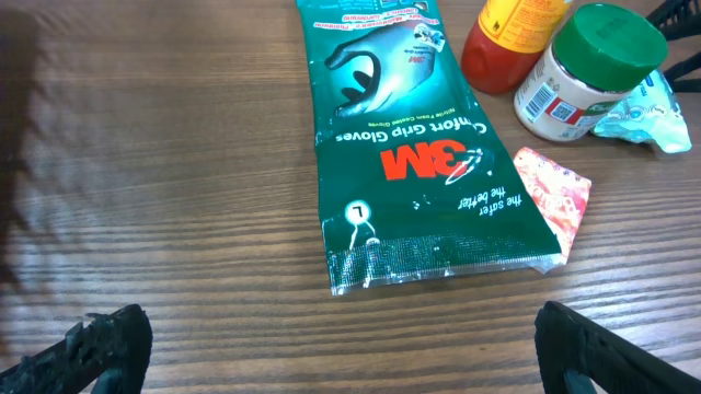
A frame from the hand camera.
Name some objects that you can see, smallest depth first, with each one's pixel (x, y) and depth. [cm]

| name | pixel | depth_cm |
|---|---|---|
| jar with green lid | [602, 53] | 22.9 |
| green glove packet | [416, 182] | 22.9 |
| red and yellow bottle | [507, 38] | 27.2 |
| light blue plastic packet | [652, 113] | 28.6 |

